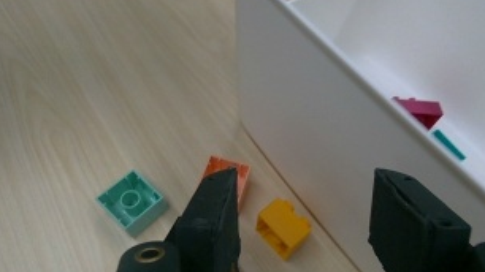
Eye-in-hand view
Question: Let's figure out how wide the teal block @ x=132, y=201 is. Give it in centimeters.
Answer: Roughly 3.4 centimetres.

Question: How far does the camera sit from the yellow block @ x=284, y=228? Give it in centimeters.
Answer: I'd say 22.1 centimetres.

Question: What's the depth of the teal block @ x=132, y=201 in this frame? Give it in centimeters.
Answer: The camera is 23.8 centimetres from the teal block @ x=132, y=201.

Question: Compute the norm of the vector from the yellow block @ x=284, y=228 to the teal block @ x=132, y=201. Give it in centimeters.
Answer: Looks like 10.7 centimetres.

